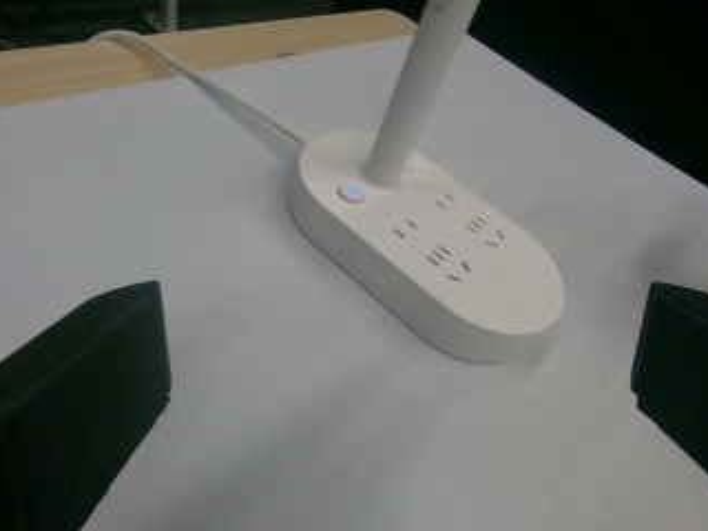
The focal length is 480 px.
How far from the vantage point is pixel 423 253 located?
25.9 cm

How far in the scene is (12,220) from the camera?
236 mm

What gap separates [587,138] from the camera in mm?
497

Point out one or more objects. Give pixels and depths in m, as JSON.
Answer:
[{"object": "small button", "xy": [352, 193], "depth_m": 0.272}]

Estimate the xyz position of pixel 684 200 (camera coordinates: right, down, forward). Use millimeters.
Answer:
(324, -64, 465)

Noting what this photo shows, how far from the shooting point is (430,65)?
0.765ft

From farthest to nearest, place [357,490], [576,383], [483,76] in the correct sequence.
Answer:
[483,76] → [576,383] → [357,490]

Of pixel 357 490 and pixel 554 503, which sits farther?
pixel 554 503

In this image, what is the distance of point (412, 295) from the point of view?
249mm

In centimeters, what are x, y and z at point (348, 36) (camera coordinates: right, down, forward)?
(-0.6, -25.6, 53.3)

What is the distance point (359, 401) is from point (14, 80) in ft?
1.086

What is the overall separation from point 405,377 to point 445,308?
0.130 feet

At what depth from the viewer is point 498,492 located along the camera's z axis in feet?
0.700

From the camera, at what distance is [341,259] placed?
27.2 cm

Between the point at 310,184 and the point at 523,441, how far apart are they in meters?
0.175

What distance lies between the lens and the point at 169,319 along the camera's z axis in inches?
8.81

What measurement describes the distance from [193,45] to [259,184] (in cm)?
21.7

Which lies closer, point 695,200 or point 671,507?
point 671,507
